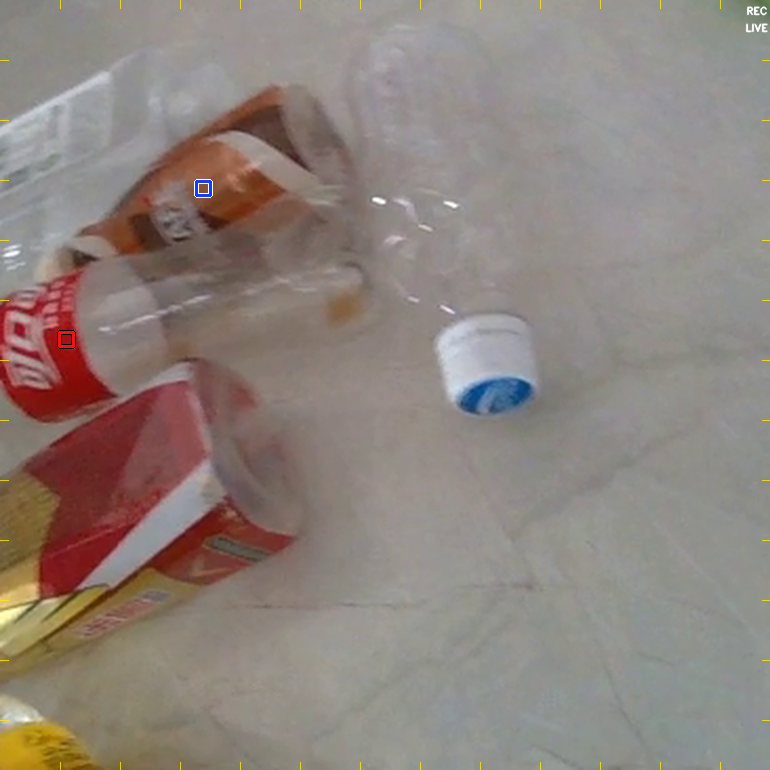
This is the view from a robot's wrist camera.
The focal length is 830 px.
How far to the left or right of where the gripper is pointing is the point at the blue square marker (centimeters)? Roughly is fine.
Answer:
7 left
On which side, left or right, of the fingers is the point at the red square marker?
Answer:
left
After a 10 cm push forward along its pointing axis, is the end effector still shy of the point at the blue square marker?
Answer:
Yes
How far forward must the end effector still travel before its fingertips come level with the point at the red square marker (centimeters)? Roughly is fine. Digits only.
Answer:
22
